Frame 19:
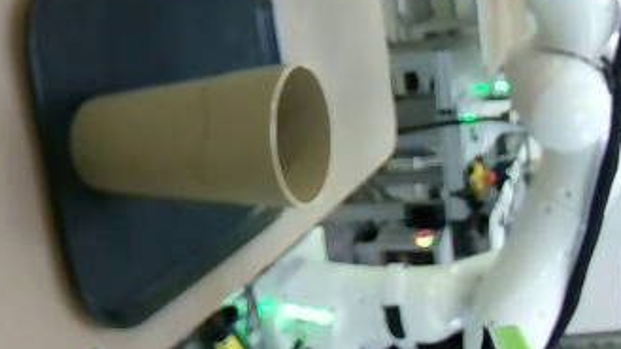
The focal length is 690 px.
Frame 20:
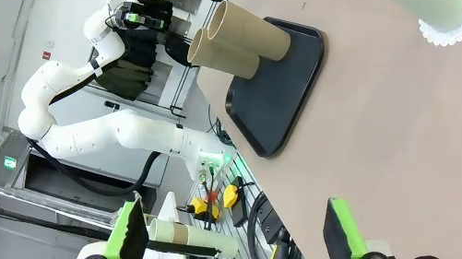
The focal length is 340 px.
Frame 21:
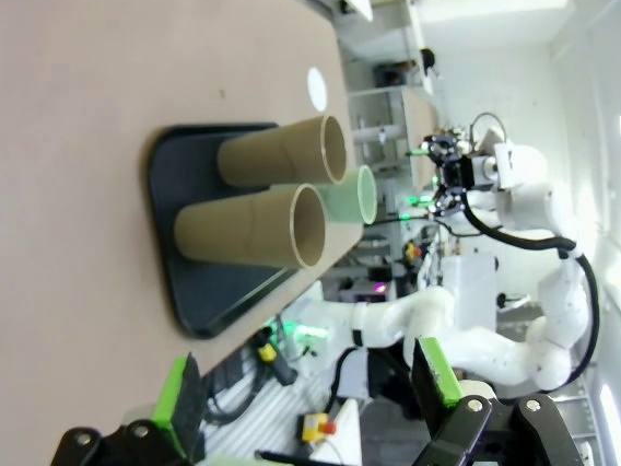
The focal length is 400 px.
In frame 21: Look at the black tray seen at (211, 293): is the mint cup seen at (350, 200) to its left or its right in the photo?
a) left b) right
b

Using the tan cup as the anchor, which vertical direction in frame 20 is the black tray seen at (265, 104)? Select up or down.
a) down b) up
a

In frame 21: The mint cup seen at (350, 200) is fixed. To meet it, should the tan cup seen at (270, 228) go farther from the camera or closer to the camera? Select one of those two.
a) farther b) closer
a

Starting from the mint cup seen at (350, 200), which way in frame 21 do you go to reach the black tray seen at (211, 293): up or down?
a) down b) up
a

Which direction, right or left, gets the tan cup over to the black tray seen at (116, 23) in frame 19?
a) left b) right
a

